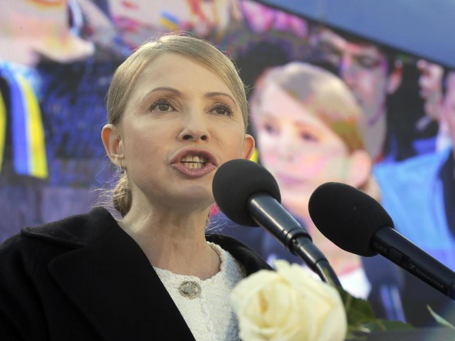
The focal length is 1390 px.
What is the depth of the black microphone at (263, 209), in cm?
115.4
